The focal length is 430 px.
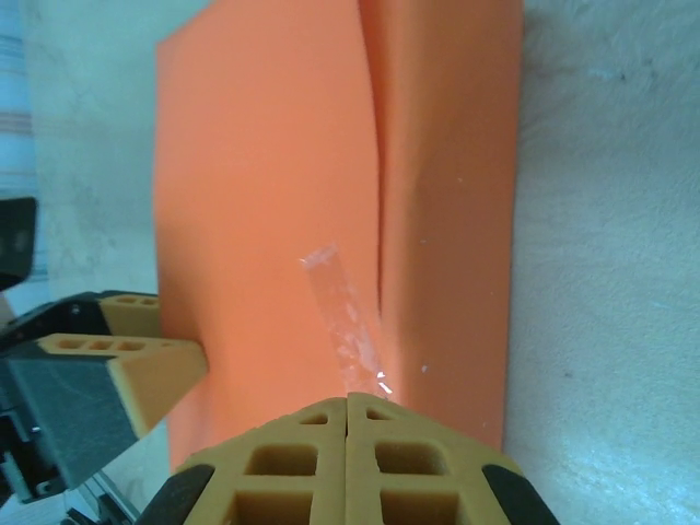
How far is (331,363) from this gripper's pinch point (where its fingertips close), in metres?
0.040

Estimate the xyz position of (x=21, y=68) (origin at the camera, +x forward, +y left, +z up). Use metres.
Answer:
(0.612, 0.467, 0.274)

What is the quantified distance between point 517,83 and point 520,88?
14mm

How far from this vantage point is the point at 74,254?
531 millimetres

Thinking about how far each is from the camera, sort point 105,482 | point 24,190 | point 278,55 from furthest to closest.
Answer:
point 24,190, point 105,482, point 278,55

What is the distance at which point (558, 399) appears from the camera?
0.156 meters

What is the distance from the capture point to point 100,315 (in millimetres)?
230

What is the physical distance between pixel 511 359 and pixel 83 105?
1.617 feet

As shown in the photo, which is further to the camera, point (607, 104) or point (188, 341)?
point (188, 341)

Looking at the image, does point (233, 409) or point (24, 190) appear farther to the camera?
point (24, 190)

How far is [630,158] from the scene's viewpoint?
5.23 inches

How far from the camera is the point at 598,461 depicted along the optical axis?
0.149m

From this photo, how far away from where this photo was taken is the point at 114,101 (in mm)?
399

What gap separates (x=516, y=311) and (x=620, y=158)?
6.3 cm

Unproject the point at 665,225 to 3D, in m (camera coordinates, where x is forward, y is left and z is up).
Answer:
(0.129, -0.096, 0.010)

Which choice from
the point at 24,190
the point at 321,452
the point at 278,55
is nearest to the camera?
the point at 321,452

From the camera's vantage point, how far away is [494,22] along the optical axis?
0.412 ft

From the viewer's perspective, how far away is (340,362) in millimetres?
130

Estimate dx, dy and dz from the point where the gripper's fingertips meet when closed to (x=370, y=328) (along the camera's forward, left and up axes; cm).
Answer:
(2.6, -0.6, 1.5)

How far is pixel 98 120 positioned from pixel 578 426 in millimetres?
476

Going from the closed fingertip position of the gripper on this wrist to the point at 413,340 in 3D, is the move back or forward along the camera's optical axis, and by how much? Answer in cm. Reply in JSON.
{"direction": "forward", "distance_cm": 2.4}

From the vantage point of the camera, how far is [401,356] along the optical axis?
11.6cm

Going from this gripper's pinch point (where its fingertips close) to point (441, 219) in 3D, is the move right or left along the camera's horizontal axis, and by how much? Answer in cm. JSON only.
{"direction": "right", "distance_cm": 2.5}

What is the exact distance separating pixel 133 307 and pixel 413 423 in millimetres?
202

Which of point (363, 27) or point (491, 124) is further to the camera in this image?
point (491, 124)

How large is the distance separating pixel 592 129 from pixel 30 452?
9.51 inches

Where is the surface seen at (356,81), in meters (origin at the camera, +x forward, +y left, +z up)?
(0.111, -0.002, 0.046)
